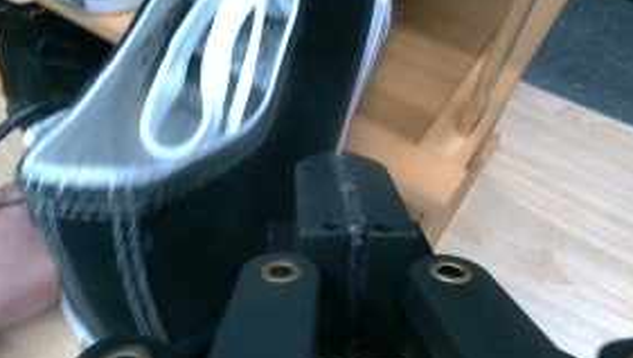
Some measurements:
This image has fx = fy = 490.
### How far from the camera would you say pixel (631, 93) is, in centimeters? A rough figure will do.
Approx. 136 cm.

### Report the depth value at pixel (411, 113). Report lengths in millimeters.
Approx. 212 mm.

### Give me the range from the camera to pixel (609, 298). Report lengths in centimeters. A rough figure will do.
Approx. 37 cm.

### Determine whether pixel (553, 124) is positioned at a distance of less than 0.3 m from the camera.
No.

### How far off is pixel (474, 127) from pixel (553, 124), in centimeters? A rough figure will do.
Approx. 31 cm.

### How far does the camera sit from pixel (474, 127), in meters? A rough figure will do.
Approx. 0.20 m.

